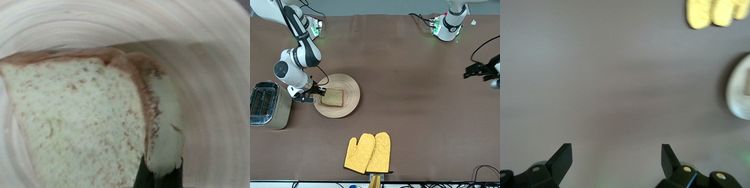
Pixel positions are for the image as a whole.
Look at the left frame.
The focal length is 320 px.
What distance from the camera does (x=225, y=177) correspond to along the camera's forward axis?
215 millimetres

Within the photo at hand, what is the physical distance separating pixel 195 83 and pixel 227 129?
0.119 feet

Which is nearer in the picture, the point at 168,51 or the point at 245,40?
the point at 245,40

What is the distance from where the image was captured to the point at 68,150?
0.205 metres

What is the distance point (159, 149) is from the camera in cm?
14.8

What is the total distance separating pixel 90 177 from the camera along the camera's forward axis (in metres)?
0.203

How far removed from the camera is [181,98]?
0.213 m

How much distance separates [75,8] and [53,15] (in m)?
0.017

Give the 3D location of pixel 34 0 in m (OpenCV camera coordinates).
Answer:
(-0.059, -0.062, 0.220)

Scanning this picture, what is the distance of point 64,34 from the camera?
227 millimetres

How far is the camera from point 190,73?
7.98 inches

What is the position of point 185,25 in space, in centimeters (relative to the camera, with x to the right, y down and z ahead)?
(3.6, -4.1, 18.6)

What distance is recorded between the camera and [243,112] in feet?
0.626

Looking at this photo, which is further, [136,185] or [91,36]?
[91,36]

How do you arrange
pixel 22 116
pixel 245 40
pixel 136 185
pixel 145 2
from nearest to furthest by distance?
1. pixel 136 185
2. pixel 245 40
3. pixel 145 2
4. pixel 22 116

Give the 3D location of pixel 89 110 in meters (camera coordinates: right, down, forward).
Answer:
(-0.019, 0.009, 0.187)

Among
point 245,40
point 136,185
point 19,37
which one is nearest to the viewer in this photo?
point 136,185

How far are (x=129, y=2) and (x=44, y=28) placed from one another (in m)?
0.067

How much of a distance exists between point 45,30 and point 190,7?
0.105 metres

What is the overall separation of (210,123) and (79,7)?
115 millimetres

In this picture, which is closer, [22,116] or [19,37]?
[22,116]

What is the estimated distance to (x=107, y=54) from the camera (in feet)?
0.570

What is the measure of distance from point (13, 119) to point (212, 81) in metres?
0.162
